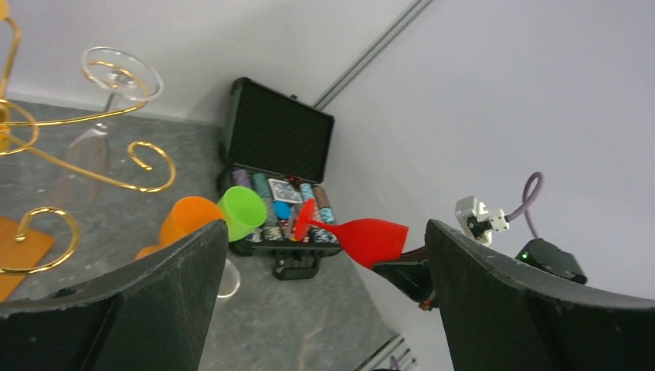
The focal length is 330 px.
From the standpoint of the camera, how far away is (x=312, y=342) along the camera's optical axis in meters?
0.723

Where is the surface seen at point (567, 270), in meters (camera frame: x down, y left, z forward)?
(0.091, -0.254, 0.358)

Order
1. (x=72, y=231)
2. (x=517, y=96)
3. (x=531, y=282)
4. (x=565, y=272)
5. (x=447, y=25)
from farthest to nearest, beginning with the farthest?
(x=447, y=25) > (x=517, y=96) > (x=72, y=231) > (x=565, y=272) > (x=531, y=282)

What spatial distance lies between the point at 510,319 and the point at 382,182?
2.945 ft

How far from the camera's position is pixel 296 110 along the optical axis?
2.973ft

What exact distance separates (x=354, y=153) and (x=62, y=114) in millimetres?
704

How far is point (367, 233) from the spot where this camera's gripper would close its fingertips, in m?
0.357

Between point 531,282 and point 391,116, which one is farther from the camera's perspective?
point 391,116

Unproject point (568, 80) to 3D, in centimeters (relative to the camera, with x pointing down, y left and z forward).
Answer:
(-22.4, -50.1, 70.1)

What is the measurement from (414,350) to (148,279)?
977mm

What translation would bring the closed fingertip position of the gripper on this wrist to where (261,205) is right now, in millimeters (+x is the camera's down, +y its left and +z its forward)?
(16, 130, 469)

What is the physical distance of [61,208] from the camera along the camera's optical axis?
529mm

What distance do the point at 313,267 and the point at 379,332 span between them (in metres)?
0.268

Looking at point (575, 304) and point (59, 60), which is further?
point (59, 60)

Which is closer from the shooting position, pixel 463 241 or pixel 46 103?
pixel 463 241

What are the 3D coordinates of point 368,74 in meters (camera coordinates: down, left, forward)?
(-0.334, -0.105, 0.994)

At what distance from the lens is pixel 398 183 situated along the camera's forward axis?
3.089ft

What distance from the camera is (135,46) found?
2.086 ft

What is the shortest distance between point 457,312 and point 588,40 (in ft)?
2.695

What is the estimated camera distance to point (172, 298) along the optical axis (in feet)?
0.313

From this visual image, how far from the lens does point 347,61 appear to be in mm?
978

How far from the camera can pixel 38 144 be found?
560 mm

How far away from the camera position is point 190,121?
2.772 feet

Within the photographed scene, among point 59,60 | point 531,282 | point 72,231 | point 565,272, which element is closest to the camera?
point 531,282

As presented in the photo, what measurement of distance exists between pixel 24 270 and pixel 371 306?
0.749 m

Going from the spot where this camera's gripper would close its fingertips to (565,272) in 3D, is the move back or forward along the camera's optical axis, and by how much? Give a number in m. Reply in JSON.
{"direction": "forward", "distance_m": 0.206}

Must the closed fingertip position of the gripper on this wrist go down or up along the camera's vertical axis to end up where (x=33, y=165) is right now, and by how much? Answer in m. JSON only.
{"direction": "up", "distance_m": 0.054}
